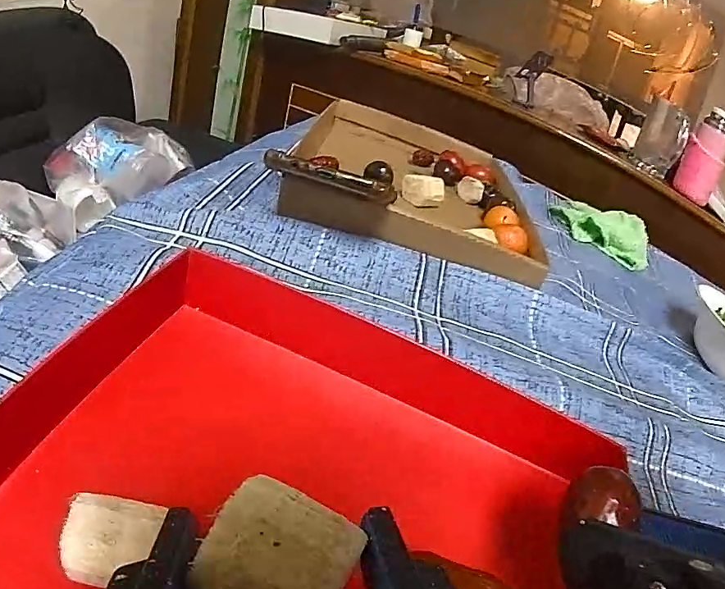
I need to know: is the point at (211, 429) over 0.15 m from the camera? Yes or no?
Yes.

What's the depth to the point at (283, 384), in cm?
Roughly 21.9 cm from the viewpoint.

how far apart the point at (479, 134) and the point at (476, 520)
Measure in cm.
About 82.5 cm, straight-line.

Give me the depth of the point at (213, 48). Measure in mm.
Maybe 1250 mm.

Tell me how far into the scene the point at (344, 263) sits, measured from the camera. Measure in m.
I'd estimate 0.326 m.

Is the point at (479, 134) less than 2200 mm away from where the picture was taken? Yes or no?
Yes.

